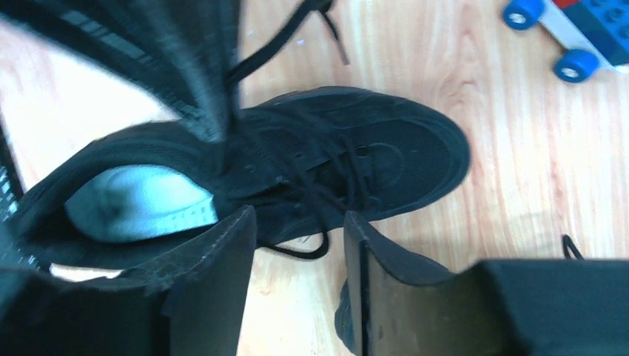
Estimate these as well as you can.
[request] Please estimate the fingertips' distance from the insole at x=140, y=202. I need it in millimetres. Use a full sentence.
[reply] Measured from the fingertips, the insole at x=140, y=202 is 122 mm away.
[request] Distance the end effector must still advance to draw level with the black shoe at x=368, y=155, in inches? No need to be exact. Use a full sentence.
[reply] The along-axis distance from the fingertips to the black shoe at x=368, y=155 works out to 2 in.
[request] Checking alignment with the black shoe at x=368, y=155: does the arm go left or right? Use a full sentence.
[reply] In this image, the black shoe at x=368, y=155 sits on the gripper's right.
